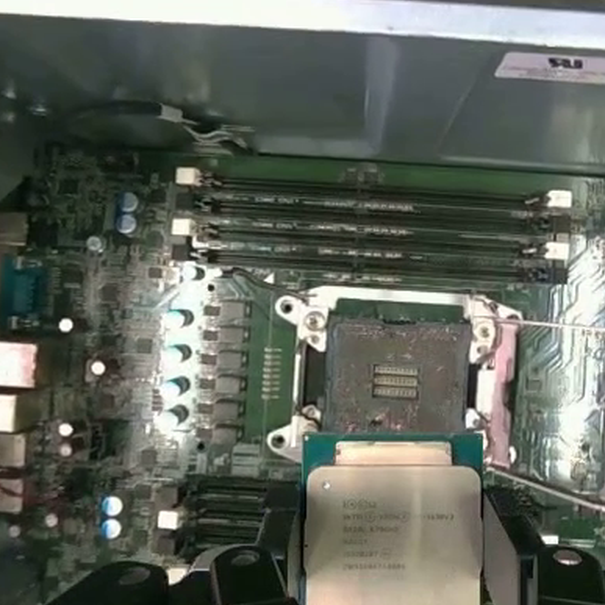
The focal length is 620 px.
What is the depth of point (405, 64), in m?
0.15
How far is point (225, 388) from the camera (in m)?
0.26
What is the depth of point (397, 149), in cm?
24.3
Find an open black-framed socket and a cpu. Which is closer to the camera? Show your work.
Open black-framed socket: pixel (390, 374), depth ≈ 25.7 cm
Cpu: pixel (393, 529), depth ≈ 15.0 cm
Depths: 15.0 < 25.7
Answer: cpu
